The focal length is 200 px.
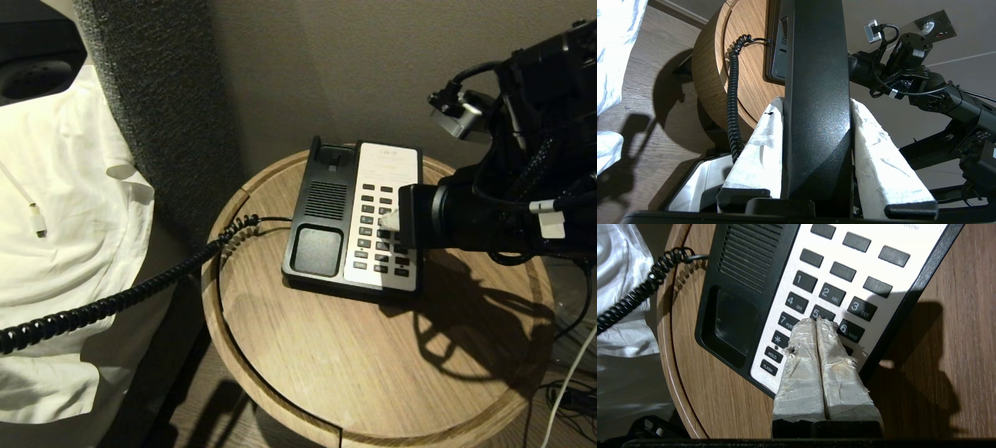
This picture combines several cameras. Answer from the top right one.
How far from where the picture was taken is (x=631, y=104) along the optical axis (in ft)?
2.49

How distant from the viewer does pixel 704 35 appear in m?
0.39

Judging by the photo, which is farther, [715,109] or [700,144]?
[700,144]

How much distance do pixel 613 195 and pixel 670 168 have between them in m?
0.19

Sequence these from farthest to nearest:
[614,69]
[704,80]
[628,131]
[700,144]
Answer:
1. [700,144]
2. [628,131]
3. [704,80]
4. [614,69]

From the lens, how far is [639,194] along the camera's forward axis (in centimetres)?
77.0

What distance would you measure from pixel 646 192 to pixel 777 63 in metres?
0.78

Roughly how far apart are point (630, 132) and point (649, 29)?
0.42 metres

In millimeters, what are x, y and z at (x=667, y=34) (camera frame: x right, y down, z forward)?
(-551, -339, 853)

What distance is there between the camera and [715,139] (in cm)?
98.9

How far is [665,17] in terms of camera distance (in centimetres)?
84.9

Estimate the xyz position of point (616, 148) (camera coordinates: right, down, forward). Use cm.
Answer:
(-30.5, 5.8, 33.7)

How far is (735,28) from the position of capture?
1.327 feet

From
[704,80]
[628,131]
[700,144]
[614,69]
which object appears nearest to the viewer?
[614,69]

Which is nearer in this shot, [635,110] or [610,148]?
[610,148]

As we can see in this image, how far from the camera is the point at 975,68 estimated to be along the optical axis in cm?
82.8

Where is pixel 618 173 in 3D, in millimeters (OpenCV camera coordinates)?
(-654, 217, 730)

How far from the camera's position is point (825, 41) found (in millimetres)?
115

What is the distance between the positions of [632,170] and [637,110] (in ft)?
0.76

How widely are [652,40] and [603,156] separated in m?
0.68

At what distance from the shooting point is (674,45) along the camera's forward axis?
870mm

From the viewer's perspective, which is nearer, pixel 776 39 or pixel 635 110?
pixel 776 39

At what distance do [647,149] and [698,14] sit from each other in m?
0.64
